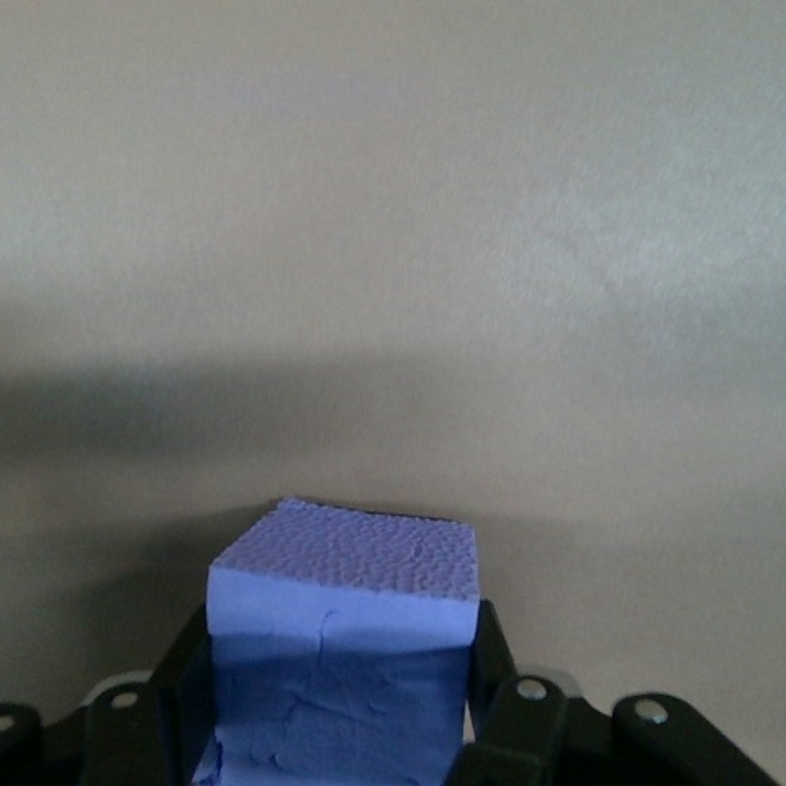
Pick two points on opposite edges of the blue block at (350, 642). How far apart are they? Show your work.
Actual size ≈ 5.6 cm
Opposite edges: (213, 642), (470, 642)
Size in pixels = 470 − 213 = 257 px
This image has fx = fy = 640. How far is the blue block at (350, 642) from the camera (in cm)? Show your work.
Depth = focal length × actual size / size in pixels = 640 × 5.6 / 257 = 13.9 cm
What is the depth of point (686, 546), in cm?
19.1
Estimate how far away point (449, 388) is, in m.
0.191
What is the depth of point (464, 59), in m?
0.181
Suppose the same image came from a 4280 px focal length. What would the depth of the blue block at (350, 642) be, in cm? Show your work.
Depth = focal length × actual size / size in pixels = 4280 × 5.6 / 257 = 93.3 cm
